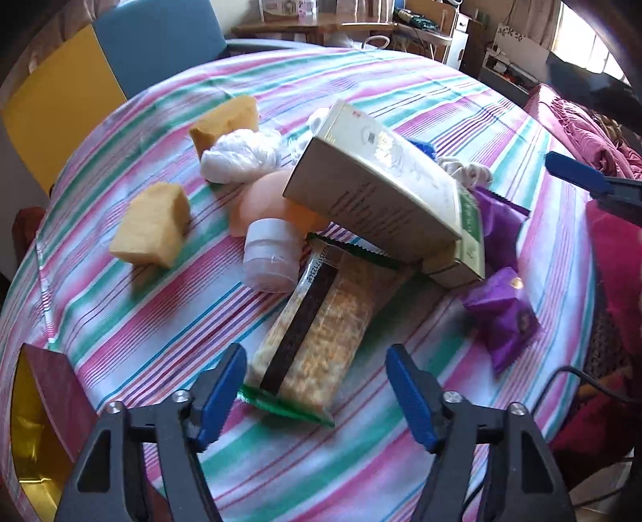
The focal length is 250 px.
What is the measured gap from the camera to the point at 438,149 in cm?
22.0

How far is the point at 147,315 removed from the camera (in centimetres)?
15.4

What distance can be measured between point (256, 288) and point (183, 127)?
22.2 cm

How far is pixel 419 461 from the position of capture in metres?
0.113

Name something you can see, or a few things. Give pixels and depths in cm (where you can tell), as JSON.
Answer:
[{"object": "small green box", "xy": [470, 237]}, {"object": "clear snack pack", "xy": [316, 341]}, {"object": "cream box", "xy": [381, 189]}, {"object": "striped tablecloth", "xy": [120, 304], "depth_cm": 15.6}, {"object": "white jar", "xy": [270, 257]}]

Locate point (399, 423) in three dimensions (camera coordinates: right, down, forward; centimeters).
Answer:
(5.1, 8.7, 12.5)

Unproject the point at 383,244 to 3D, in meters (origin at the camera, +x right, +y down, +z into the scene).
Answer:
(0.042, -0.022, 0.148)

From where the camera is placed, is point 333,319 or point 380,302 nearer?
point 333,319

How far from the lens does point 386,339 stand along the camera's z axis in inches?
5.80

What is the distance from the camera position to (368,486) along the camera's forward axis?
0.355 ft

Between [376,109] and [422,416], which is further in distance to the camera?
[376,109]

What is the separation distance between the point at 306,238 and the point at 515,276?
0.144 m

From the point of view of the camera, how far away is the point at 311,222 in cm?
15.2

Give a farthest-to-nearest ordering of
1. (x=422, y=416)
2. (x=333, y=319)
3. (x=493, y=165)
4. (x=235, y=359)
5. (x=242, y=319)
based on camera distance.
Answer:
(x=493, y=165) → (x=242, y=319) → (x=333, y=319) → (x=235, y=359) → (x=422, y=416)

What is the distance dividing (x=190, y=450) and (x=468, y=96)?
1.858 feet

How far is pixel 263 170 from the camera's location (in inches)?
6.52

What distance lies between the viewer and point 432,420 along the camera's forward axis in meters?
0.061

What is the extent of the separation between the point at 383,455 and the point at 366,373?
5.5cm
